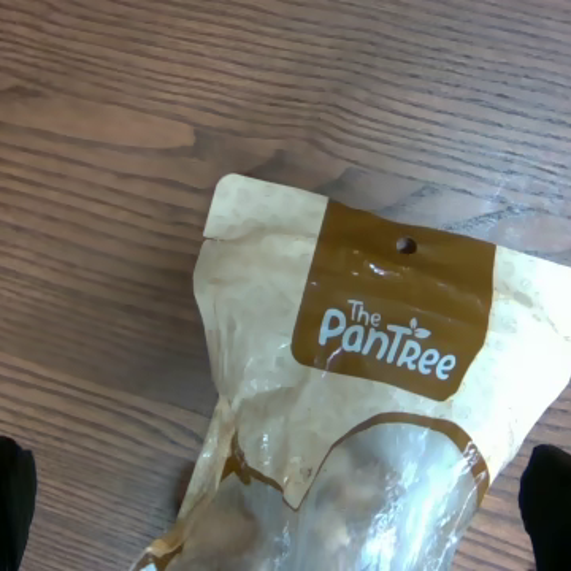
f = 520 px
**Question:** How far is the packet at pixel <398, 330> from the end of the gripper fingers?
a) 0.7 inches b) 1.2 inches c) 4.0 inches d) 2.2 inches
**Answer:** c

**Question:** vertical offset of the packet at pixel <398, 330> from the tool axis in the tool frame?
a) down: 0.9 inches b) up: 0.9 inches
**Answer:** a

